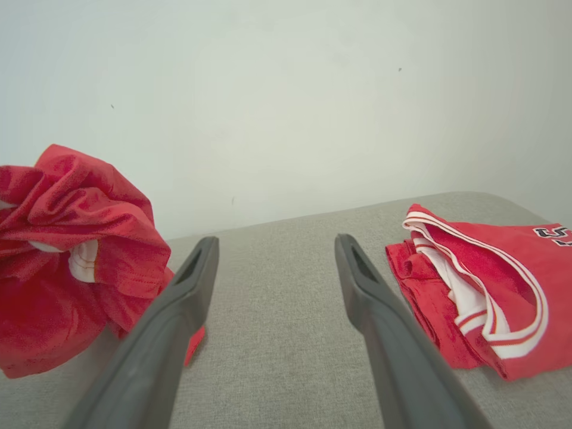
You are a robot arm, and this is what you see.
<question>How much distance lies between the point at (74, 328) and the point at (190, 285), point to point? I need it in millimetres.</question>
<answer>201 millimetres</answer>
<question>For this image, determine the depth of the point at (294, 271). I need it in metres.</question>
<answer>0.343 metres</answer>
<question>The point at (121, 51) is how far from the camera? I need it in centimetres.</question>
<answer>55.7 centimetres</answer>
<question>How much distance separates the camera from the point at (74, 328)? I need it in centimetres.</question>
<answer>21.6 centimetres</answer>
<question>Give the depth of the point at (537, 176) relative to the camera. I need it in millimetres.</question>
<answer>630 millimetres</answer>
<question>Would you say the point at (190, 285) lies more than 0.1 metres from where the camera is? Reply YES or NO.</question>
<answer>NO</answer>
